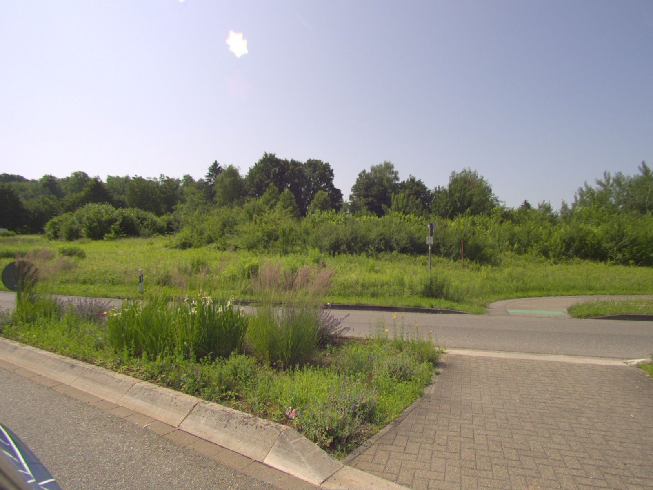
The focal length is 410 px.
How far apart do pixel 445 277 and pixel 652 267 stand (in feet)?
58.9

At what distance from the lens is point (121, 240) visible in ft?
153

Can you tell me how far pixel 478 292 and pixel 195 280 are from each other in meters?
11.5

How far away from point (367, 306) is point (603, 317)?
6.05m

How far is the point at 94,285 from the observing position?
18349 millimetres

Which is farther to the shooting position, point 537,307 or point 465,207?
point 465,207

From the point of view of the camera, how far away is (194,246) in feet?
106

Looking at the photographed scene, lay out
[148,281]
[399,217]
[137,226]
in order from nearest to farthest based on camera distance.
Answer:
[148,281]
[399,217]
[137,226]

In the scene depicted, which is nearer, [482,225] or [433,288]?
[433,288]

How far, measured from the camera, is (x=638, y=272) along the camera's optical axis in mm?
20907

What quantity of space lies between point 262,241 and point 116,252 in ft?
43.6

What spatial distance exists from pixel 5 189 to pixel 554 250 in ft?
300

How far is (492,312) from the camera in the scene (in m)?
11.8

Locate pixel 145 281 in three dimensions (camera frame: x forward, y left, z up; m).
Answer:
(17.21, 7.57, -1.51)

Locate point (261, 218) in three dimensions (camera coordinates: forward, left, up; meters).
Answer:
(30.47, 4.81, 1.90)

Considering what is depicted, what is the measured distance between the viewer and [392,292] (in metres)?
13.7

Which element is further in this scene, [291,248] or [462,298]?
[291,248]

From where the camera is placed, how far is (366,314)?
11370 mm

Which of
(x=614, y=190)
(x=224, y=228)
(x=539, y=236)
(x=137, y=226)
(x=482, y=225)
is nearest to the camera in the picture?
(x=539, y=236)

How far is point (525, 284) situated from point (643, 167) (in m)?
57.5

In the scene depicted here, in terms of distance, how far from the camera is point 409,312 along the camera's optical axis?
455 inches

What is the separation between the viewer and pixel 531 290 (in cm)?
1710

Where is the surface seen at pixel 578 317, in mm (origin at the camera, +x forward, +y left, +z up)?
(10259, -6456, -1792)
